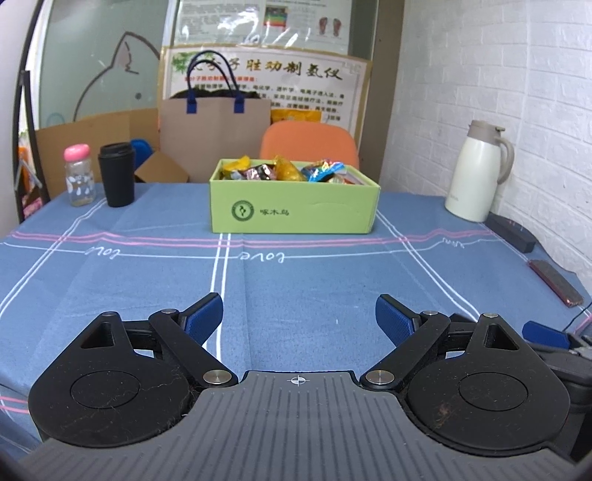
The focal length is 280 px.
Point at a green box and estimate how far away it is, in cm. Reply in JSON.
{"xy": [241, 206], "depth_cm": 42.6}
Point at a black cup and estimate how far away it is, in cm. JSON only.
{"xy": [115, 157], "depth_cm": 43.8}
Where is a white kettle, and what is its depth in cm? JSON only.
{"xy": [480, 171], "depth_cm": 57.0}
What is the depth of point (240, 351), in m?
0.240
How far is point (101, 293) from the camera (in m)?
0.267
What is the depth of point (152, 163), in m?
0.766
